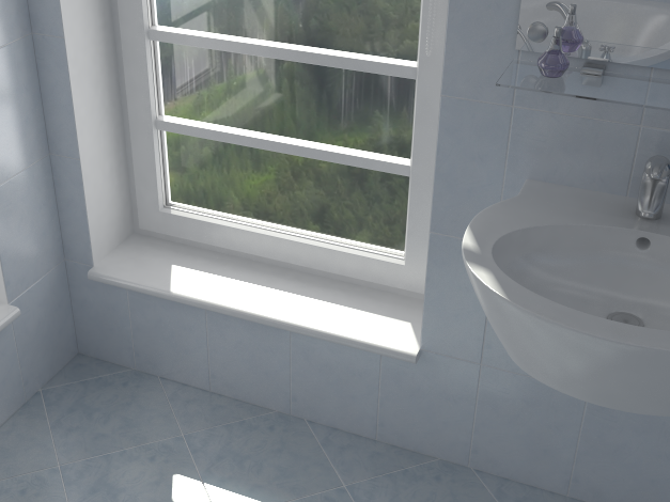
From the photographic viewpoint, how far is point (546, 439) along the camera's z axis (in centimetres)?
234

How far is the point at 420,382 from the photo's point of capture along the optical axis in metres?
2.41

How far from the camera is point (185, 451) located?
98.6 inches

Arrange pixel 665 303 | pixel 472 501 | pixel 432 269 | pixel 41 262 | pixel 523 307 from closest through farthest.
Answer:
pixel 523 307 < pixel 665 303 < pixel 432 269 < pixel 472 501 < pixel 41 262

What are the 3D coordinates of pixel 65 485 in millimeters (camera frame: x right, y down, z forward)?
(-685, 596, 2382)

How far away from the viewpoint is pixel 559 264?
1901 millimetres

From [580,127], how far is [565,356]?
543 millimetres

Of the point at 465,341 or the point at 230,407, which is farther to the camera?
the point at 230,407

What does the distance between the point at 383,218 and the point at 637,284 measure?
767 millimetres

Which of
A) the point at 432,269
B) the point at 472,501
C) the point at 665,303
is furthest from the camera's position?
the point at 472,501

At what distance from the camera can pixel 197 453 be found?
2497mm

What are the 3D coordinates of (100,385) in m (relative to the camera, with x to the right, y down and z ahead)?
(-0.68, 0.39, 2.73)

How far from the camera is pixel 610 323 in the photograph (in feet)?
5.21

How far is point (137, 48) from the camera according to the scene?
97.9 inches

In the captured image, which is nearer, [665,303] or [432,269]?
[665,303]

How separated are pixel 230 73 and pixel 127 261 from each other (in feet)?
2.09

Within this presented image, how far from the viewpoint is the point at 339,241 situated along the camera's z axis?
8.39ft

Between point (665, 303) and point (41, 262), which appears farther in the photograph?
point (41, 262)

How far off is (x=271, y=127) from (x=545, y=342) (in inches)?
43.1

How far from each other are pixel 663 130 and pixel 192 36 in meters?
1.18

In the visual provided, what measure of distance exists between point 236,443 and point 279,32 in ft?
3.55

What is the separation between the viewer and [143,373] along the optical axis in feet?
9.13

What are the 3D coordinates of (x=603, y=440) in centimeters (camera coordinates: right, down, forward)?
(63, 45, 228)
